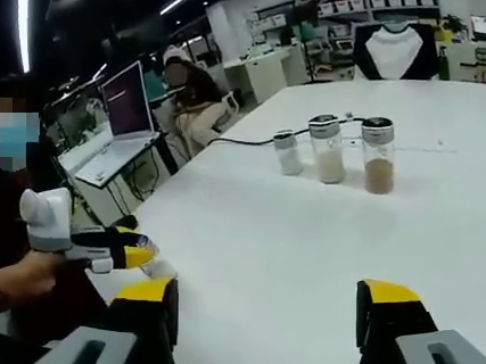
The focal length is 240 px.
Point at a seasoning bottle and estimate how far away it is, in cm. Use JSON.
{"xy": [323, 126], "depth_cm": 39.7}
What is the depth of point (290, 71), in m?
3.772
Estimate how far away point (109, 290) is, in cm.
35.6
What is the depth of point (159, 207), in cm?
56.2
